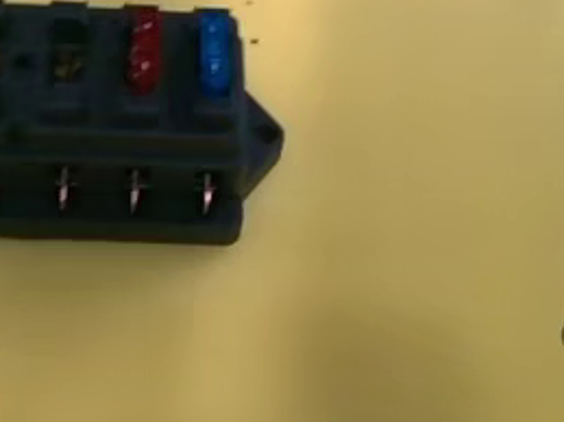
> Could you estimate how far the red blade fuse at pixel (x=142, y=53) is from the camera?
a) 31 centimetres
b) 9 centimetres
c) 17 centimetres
c
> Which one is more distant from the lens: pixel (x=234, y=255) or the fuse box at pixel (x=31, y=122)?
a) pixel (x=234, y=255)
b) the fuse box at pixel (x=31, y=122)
a
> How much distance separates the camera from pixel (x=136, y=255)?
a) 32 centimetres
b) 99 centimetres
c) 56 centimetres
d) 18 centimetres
d
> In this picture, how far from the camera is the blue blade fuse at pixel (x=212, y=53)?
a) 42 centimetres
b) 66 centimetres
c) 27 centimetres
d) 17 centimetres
d
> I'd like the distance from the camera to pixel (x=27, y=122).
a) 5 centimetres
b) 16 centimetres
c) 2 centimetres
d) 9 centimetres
b
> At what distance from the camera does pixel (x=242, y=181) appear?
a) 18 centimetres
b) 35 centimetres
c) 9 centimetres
a
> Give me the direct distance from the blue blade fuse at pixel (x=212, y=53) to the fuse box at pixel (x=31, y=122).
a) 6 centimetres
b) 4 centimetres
b
